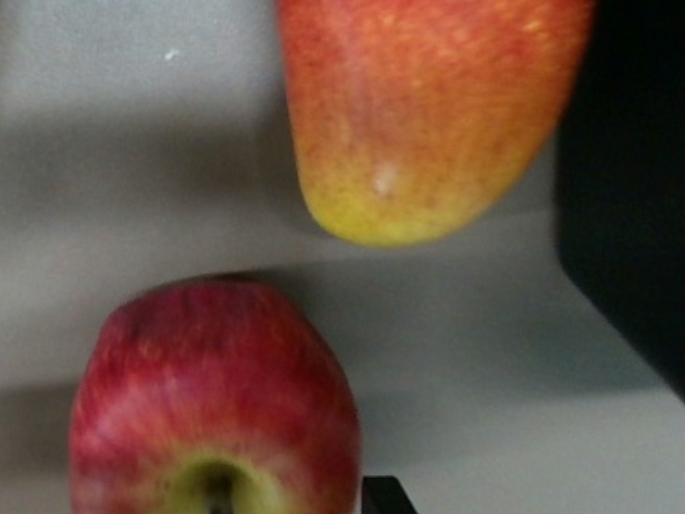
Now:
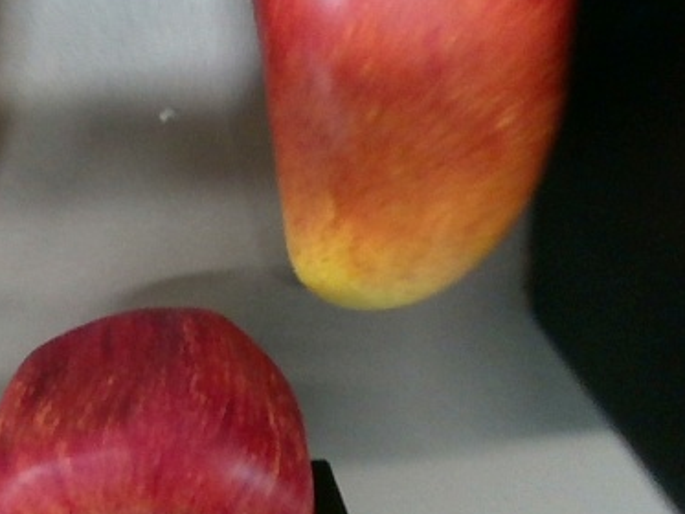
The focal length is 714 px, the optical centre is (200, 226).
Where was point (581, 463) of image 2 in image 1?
[614, 424]
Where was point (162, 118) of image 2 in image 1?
[168, 57]
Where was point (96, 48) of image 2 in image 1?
out of view
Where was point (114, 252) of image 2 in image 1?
[119, 202]
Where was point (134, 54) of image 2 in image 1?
out of view
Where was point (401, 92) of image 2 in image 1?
out of view
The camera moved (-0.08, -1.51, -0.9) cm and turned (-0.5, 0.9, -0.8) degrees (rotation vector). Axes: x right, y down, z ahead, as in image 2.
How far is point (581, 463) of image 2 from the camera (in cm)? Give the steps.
Match in image 1: (614, 424)
Lens distortion: small
With the camera's turn undone = (614, 424) rotated by (0.5, -0.9, 0.8) degrees = (595, 421)
Shift in y = 421 - 463 = -42 px
Pixels from centre = 421 - 226 = 195 px
Depth = (focal length * move down - pixels from centre * move ahead) / shift = (714 * (-1.51) - 195 * (-0.9)) / (-42) = (-1078.14 - (-175.5)) / (-42) = -902.64 / (-42) = 21.5 cm
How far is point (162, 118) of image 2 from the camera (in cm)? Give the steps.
Match in image 1: (168, 57)
Lens distortion: small
With the camera's turn undone = (168, 57) rotated by (0.5, -0.9, 0.8) degrees = (159, 50)
Shift in y = 50 - 118 = -68 px
Pixels from centre = 50 - 226 = -176 px
Depth = (focal length * move down - pixels from centre * move ahead) / shift = (714 * (-1.51) - (-176) * (-0.9)) / (-68) = (-1078.14 - 158.4) / (-68) = -1236.54 / (-68) = 18.2 cm
